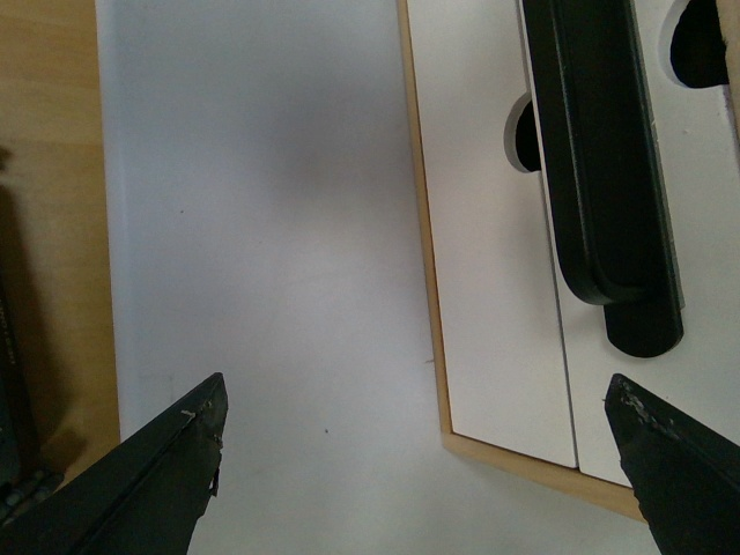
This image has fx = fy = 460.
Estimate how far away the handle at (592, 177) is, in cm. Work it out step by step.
Real size: about 4.0 cm
Edge pixels: (548, 184), (660, 167)
Size in pixels = sqrt((660 - 548)^2 + (184 - 167)^2) = 113 px
Distance = focal length * real size / size in pixels = 460 * 4.0 / 113 = 16.3 cm
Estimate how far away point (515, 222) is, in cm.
23.4
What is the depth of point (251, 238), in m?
0.28
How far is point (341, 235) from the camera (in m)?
0.30
